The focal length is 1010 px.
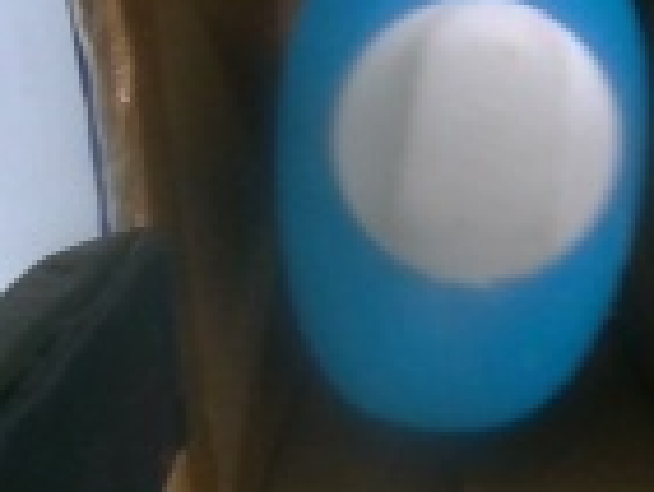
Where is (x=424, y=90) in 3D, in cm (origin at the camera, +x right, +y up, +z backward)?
(1.0, 1.6, -10.5)

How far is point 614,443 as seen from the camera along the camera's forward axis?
18.3 cm

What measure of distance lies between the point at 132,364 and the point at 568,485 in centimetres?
10.6

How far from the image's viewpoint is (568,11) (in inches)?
5.04

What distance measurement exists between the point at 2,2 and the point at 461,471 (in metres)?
0.21

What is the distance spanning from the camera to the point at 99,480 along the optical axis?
0.275 feet

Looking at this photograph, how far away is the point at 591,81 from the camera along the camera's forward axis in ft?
0.36

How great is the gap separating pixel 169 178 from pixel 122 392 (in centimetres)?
7.6

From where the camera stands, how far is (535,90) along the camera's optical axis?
0.10 metres

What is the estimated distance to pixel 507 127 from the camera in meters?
0.11

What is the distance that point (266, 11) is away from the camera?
27.4 cm

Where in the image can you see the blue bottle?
(461, 160)

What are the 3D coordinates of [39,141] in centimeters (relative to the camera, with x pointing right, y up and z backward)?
(-8.6, 3.2, -32.1)

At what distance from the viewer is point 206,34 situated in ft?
0.65
